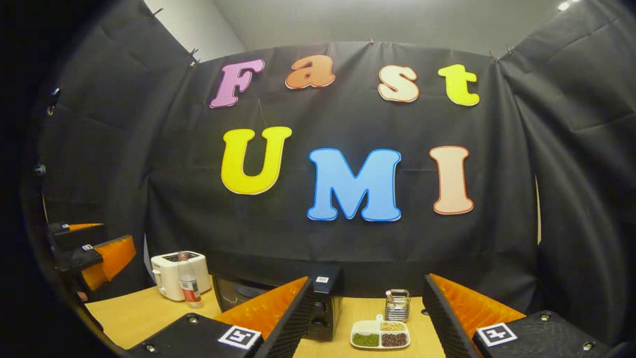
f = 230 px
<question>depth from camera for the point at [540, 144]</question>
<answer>56.0 cm</answer>
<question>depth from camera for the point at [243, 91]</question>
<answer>100.4 cm</answer>
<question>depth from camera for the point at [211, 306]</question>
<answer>56.5 cm</answer>
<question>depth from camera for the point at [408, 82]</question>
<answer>85.0 cm</answer>
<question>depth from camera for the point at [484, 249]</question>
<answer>62.8 cm</answer>
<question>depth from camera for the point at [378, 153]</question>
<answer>78.3 cm</answer>
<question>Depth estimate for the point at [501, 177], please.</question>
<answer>65.9 cm</answer>
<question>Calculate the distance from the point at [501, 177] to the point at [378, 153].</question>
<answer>51.0 cm</answer>
